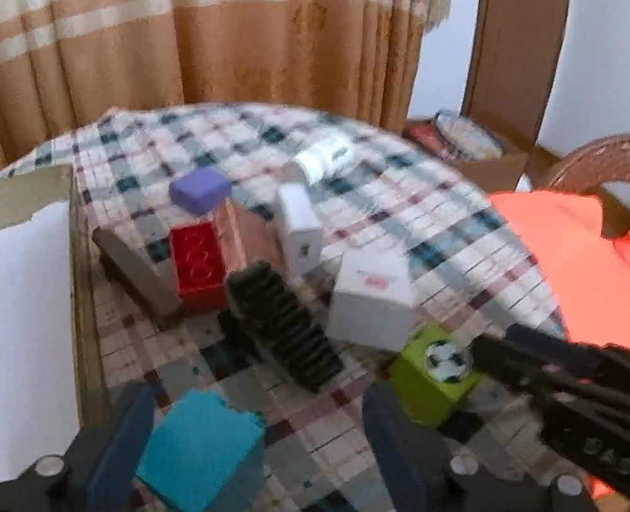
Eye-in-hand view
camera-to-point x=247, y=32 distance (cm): 66.4
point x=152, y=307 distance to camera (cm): 20.4
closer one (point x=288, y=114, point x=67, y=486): point x=67, y=486
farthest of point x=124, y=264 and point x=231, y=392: point x=124, y=264
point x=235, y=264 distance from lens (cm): 21.1
